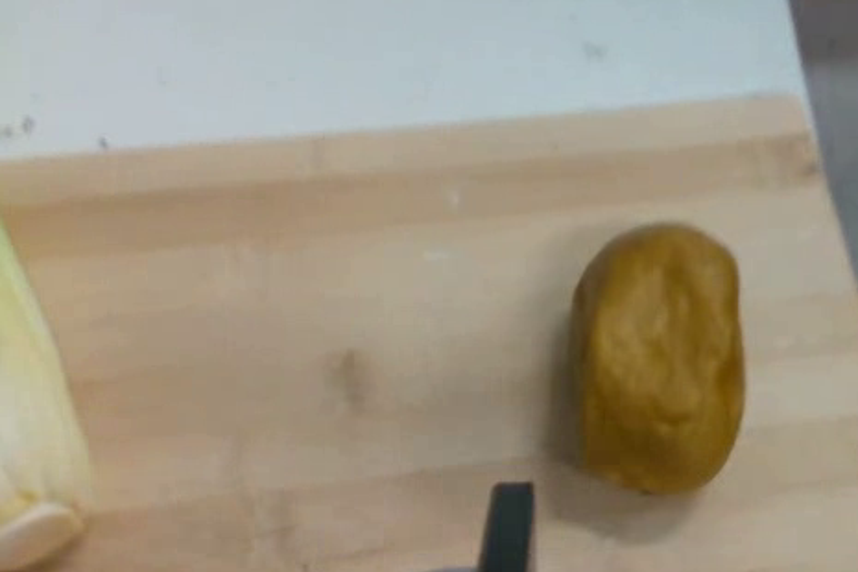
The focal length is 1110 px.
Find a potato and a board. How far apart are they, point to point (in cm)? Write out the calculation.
Potato: at (661, 360), depth ≈ 35.2 cm
Board: at (279, 371), depth ≈ 38.6 cm
Gap in the image plane ≈ 13.0 cm
Depth gap = 38.6 − 35.2 = 3.4 cm
Distance = √(gap in the image plane² + depth gap²) = √(13.0² + 3.4²) = 13.4 cm
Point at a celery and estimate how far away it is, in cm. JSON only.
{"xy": [28, 465], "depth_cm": 32.6}
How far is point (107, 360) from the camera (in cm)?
38.1
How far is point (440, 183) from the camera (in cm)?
42.2
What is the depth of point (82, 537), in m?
0.356
